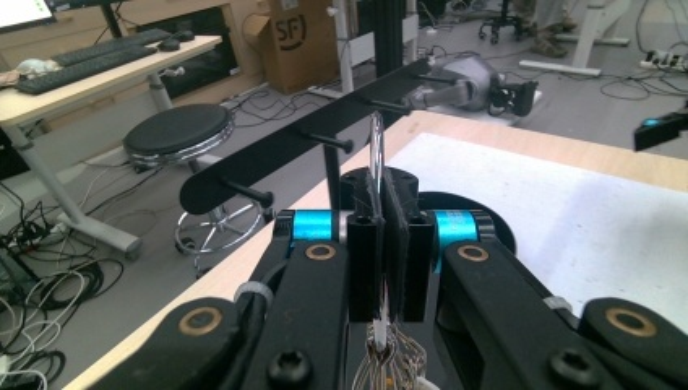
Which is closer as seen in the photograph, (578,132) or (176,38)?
(176,38)

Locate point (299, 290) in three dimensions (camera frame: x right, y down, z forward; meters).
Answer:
(-0.008, 0.017, 0.064)

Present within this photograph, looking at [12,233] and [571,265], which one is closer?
[571,265]

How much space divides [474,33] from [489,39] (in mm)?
216

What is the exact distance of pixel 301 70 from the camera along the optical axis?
248.7cm

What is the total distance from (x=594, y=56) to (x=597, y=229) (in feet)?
9.037

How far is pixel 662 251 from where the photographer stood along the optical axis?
13.86 inches

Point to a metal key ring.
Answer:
(375, 150)

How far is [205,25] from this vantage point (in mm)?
2261

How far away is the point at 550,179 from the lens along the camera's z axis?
18.10 inches

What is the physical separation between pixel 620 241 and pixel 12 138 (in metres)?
1.679

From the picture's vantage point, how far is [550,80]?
2.239 m

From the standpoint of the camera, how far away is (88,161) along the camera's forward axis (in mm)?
2001

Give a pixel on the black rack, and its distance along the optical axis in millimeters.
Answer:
(325, 142), 229 millimeters

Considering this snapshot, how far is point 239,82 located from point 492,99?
175.0 centimetres

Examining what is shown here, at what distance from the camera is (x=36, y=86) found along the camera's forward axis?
103.9cm

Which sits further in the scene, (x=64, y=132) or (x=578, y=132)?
(x=578, y=132)

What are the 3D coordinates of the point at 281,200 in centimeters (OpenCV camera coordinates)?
(-27.3, 2.4, 153.8)

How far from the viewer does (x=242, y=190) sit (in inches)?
7.30
